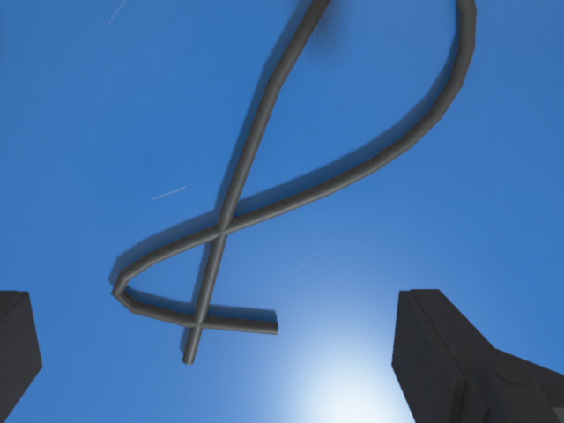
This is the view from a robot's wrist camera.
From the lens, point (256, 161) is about 14 cm away.
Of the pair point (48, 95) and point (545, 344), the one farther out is point (545, 344).
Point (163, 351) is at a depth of 16 cm.
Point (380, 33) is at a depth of 13 cm.
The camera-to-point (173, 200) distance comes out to 14 cm.
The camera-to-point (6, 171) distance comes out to 14 cm.
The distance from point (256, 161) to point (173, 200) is 3 cm.
